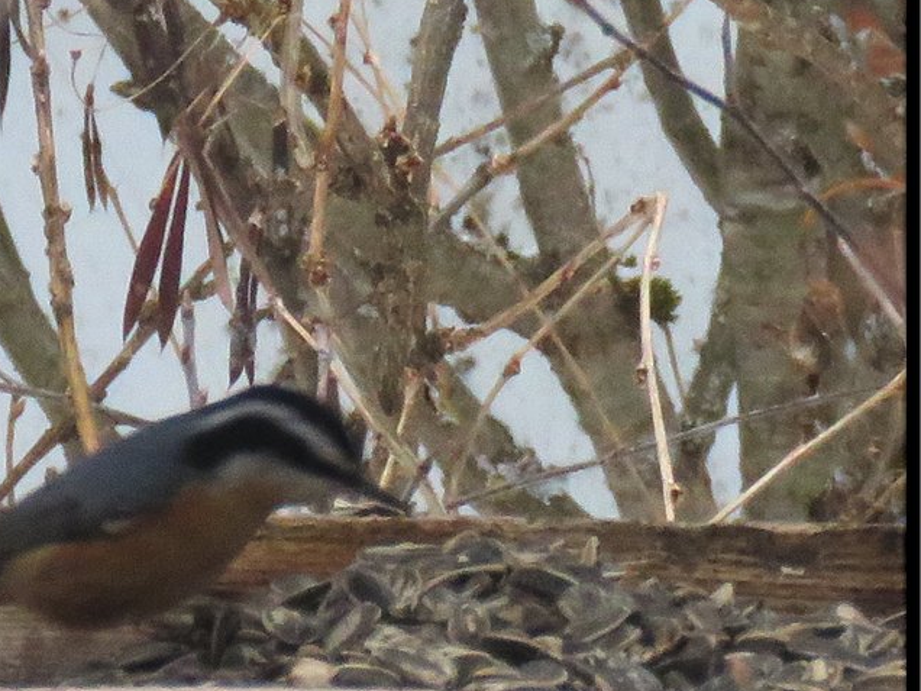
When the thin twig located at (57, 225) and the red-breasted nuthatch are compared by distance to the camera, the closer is the red-breasted nuthatch.
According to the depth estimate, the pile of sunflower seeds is 0.554 meters from the camera.
